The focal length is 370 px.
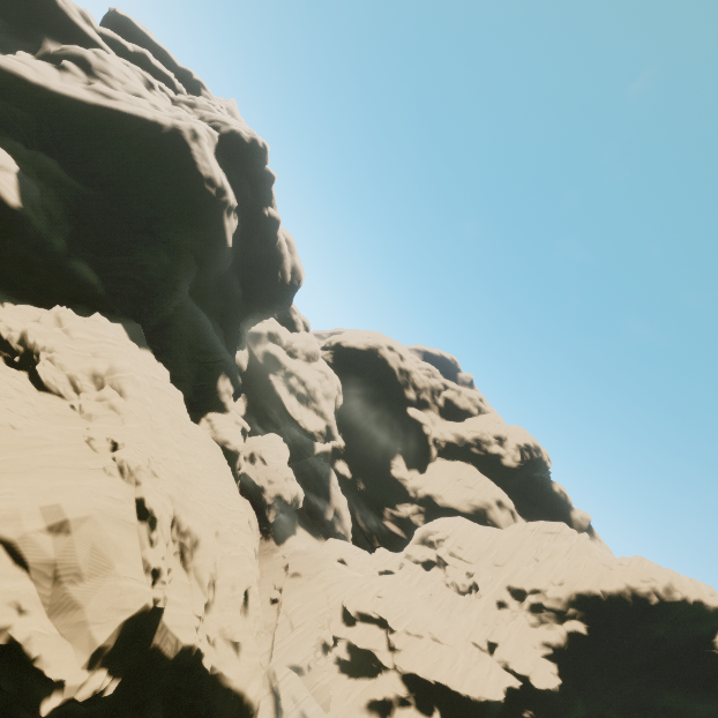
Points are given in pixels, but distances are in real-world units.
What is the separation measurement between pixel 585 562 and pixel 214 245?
198ft

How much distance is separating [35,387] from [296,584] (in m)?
41.8

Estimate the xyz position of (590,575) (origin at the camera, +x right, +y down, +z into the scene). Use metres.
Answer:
(26.44, 24.76, 42.34)

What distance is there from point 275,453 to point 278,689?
119 feet

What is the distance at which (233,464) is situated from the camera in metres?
43.2

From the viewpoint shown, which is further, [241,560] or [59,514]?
[241,560]

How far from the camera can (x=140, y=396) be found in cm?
2394

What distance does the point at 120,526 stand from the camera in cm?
1587

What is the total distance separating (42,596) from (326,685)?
36.6 metres

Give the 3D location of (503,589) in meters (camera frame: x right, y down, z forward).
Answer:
(18.76, 29.90, 47.94)

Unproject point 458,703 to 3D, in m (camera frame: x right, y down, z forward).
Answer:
(9.16, 31.73, 33.85)

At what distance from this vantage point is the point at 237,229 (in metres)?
52.7

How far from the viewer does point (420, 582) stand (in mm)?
59289

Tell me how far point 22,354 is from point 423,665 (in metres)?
42.3

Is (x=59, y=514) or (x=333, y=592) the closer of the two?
(x=59, y=514)

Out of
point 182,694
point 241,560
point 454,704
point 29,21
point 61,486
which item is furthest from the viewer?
point 29,21

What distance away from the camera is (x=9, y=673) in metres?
10.9

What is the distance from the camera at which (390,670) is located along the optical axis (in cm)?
3784

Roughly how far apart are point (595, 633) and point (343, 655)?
88.1 ft

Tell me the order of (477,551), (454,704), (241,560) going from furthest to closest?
(477,551) → (454,704) → (241,560)

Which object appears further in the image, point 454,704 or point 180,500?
point 454,704

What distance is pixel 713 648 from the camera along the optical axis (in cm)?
3628

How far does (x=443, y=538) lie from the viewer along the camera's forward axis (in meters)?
63.6
